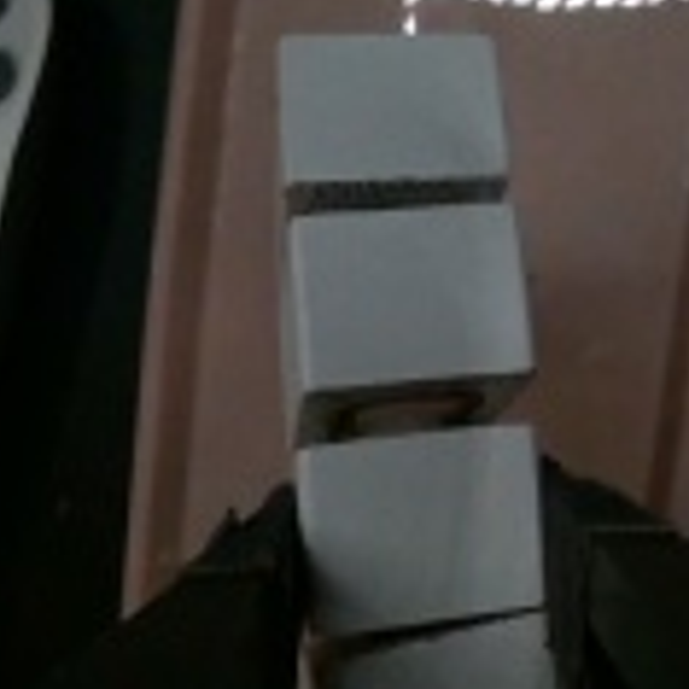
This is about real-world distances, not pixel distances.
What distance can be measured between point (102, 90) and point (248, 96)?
0.054m

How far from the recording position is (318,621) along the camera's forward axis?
0.125 m

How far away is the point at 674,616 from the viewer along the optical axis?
0.093 meters

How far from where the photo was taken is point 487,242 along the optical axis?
134 millimetres

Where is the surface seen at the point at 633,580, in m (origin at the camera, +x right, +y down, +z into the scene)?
(0.032, 0.020, 0.101)

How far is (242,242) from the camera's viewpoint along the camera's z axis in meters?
0.266

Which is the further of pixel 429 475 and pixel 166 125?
pixel 166 125

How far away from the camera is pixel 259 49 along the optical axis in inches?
10.35

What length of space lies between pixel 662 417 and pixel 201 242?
133 mm

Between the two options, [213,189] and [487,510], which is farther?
[213,189]

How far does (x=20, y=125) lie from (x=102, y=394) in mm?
68

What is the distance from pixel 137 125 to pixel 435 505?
0.185 m

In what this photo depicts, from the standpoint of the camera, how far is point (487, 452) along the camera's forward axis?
0.432ft

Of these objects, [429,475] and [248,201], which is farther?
[248,201]

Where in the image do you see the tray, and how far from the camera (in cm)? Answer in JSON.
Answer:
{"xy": [686, 195], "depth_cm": 21.4}

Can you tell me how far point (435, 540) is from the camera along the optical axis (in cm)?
12.9

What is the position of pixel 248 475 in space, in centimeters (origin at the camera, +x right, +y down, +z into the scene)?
(-2.8, 2.9, 26.6)

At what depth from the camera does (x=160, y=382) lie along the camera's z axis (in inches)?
10.52
